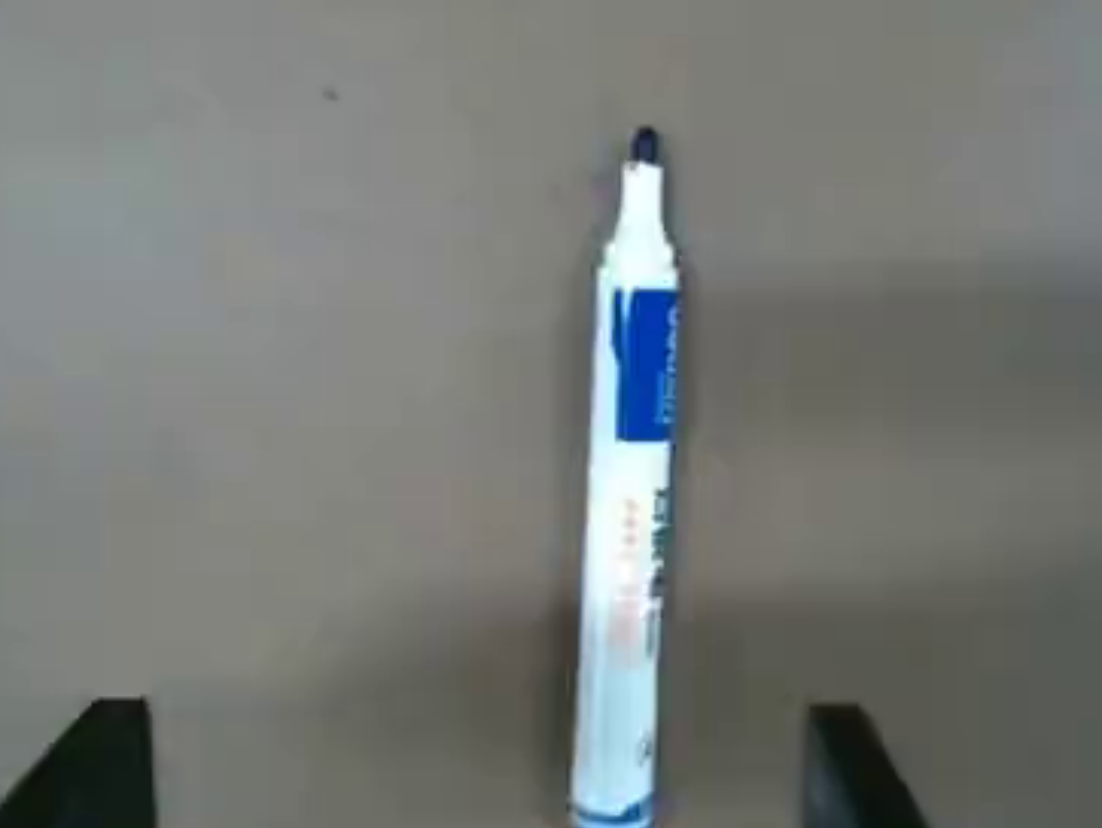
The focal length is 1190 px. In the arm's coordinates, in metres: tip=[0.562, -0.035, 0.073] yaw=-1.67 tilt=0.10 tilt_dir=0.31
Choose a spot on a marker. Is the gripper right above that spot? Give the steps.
Marker: at (622, 515)
Spot straight below the gripper: (527, 591)
Offset right in the picture ~ 0.019 m
Offset up in the picture ~ 0.016 m
Picture right, in the arm's axes = (cos(yaw), sin(yaw)) = (cos(-1.67), sin(-1.67)) = (-0.099, -0.995)
Picture up, in the arm's axes = (-sin(yaw), cos(yaw)) = (0.995, -0.099)
Move = offset right * picture right + offset up * picture up = 0.019 * (-0.099, -0.995) + 0.016 * (0.995, -0.099) = (0.014, -0.020) m
Goal = tip + move = (0.562, -0.035) + (0.014, -0.020) = (0.576, -0.055) m
Distance to move = sqrt(0.014**2 + (-0.020)**2) = 0.024 m
Lined up (within 0.02 m)? 0.024 >= 0.02, so no
